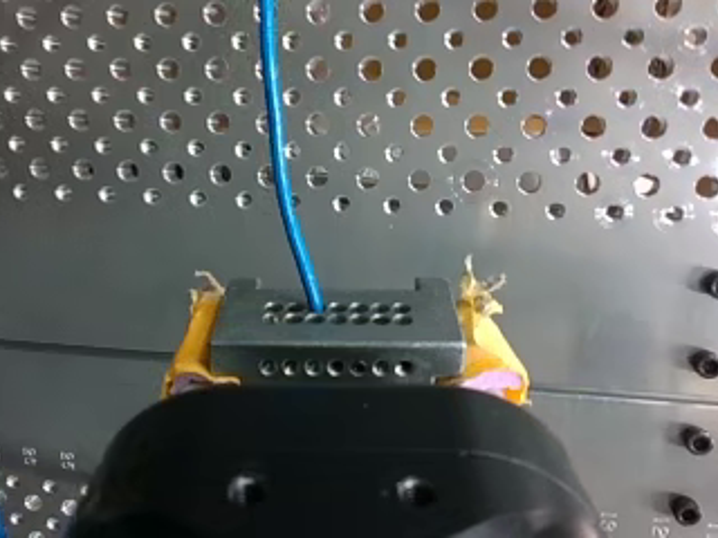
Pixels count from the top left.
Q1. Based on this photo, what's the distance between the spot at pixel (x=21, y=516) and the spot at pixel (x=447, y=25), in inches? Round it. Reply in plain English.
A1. The Euclidean distance from the spot at pixel (x=21, y=516) to the spot at pixel (x=447, y=25) measures 12 in.

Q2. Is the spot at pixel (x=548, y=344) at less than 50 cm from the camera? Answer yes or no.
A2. Yes

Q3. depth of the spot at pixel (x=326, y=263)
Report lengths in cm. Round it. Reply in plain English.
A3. Relative to the camera, the spot at pixel (x=326, y=263) sits at a depth of 27 cm.

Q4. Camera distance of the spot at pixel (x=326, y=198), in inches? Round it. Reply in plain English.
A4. The spot at pixel (x=326, y=198) lies at roughly 10 in from the camera.

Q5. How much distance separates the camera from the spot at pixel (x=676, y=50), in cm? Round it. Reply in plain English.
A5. Seen from the camera, the spot at pixel (x=676, y=50) lies at a depth of 23 cm.

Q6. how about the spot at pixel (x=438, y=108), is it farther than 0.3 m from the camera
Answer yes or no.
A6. No

